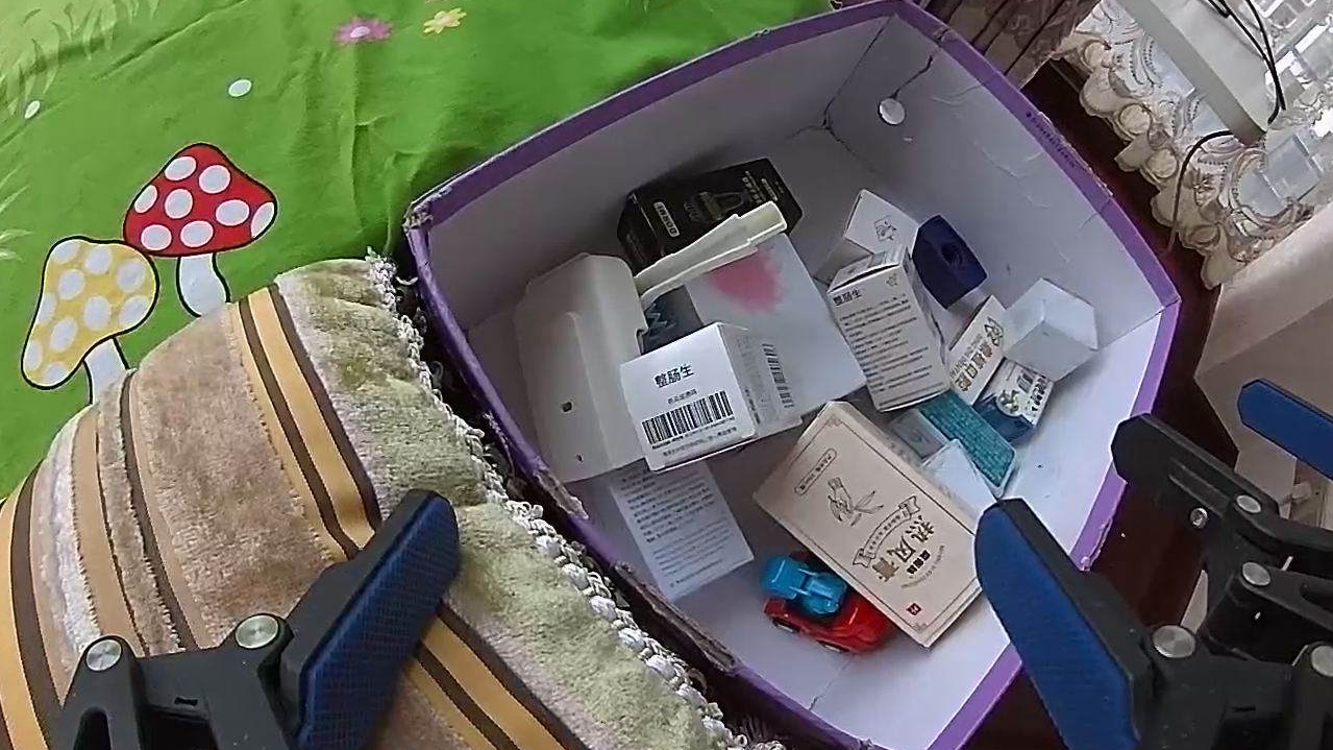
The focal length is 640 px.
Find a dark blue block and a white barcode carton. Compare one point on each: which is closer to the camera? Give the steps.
Dark blue block: at (947, 257), depth ~ 38.0 cm
White barcode carton: at (699, 393), depth ~ 20.5 cm
Depths: 20.5 < 38.0
Closer: white barcode carton
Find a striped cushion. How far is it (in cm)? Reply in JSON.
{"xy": [329, 491], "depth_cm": 9.8}
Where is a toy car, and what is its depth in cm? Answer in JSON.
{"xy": [821, 604], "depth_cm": 25.0}
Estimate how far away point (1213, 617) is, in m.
0.089
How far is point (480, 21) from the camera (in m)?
0.228
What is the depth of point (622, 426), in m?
0.231
